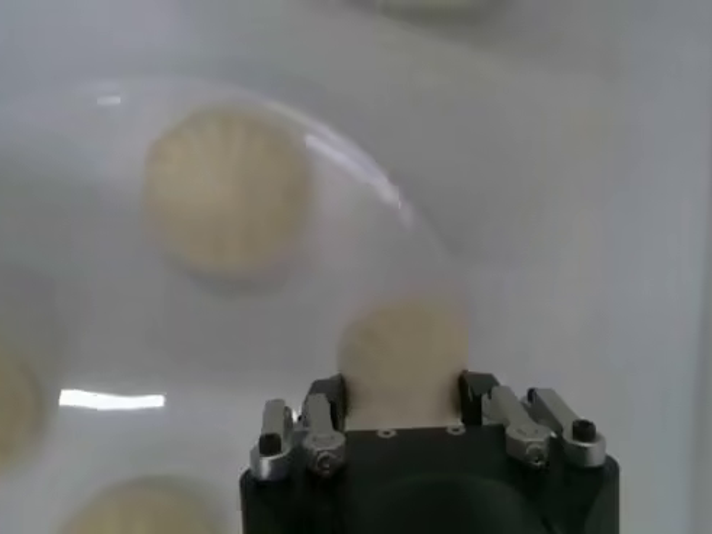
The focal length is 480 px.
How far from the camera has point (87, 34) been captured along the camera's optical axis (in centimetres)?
28.0

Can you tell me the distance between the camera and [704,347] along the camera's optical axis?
1.182ft

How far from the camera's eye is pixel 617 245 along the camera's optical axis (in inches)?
14.44

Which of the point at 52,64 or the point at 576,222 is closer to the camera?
the point at 52,64

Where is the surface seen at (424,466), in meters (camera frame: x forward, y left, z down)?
(0.143, -0.021, 0.060)

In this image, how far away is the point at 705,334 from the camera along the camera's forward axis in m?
0.361

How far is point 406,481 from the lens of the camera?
0.450 feet

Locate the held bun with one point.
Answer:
(405, 353)

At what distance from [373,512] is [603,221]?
0.323m

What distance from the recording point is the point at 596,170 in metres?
0.370

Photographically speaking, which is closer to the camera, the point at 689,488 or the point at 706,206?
the point at 689,488

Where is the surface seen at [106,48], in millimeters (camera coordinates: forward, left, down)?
(281, 142, -124)

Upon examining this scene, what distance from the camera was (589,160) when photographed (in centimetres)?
36.9

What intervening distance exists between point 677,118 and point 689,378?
0.701ft

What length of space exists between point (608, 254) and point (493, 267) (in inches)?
4.05

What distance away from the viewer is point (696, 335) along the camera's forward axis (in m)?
0.368

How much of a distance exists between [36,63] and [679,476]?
510 mm

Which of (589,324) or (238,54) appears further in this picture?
(589,324)
